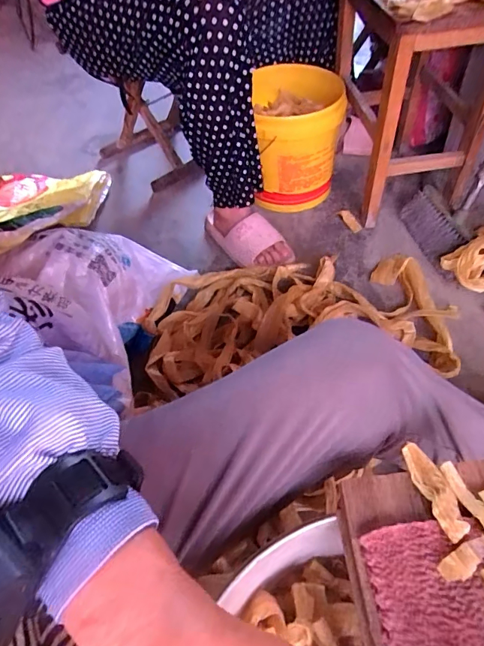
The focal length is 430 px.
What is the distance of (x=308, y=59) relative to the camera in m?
0.999

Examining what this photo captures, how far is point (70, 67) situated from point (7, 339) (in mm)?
1576

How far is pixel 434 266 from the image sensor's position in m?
0.851

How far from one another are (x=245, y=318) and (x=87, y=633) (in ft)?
1.938

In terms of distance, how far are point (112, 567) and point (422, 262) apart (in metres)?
0.822

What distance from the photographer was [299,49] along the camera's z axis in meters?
0.974

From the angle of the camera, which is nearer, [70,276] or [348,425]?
[348,425]

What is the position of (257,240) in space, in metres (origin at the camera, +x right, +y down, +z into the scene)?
(0.032, -0.173, 0.882)

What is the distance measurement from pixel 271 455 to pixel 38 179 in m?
1.034

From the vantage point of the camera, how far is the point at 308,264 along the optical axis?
2.852 ft

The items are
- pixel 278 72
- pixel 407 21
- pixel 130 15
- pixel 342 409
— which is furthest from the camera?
pixel 278 72

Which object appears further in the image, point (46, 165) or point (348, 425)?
point (46, 165)

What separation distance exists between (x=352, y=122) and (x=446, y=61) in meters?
0.258

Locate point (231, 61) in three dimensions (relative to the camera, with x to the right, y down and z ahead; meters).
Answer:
(-0.016, -0.418, 0.663)

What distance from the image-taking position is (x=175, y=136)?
1.236 metres

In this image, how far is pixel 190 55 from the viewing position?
0.665m

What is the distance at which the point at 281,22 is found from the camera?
35.71 inches

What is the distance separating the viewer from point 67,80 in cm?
149.2

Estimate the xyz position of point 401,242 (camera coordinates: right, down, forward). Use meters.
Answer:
(0.347, -0.174, 0.897)

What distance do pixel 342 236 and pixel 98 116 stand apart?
3.432 ft

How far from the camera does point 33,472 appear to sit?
22.7 cm

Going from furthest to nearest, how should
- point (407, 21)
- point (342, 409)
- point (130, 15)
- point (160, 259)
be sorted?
point (160, 259) → point (130, 15) → point (407, 21) → point (342, 409)

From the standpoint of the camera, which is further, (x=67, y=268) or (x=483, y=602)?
(x=67, y=268)
